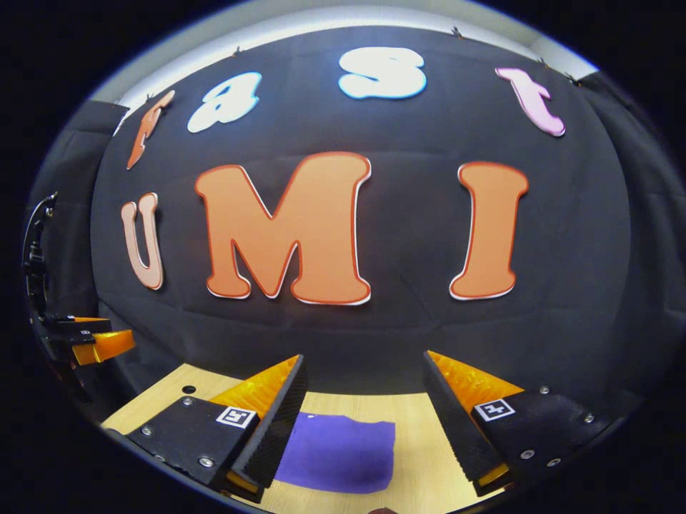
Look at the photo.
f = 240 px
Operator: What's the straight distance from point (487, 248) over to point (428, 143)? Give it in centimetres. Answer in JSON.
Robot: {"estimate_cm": 24}
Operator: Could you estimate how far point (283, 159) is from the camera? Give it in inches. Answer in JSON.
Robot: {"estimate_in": 14}
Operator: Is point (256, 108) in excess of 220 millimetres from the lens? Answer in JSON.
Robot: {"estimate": true}
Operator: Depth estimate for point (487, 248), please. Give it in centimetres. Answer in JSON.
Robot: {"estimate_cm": 37}
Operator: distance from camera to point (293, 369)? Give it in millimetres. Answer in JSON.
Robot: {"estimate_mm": 123}
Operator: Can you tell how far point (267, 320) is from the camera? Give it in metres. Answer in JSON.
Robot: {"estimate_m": 0.46}
